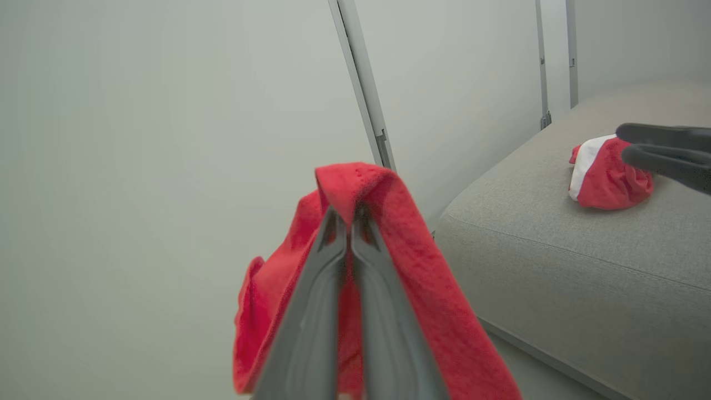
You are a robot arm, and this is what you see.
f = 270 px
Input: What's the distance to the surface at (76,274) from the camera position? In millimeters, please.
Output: About 416 millimeters.
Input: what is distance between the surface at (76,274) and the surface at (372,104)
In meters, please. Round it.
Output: About 0.71 meters.
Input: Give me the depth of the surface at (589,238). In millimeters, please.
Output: About 393 millimeters.
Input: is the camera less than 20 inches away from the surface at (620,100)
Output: No.
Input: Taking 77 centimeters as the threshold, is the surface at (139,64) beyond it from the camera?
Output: No.
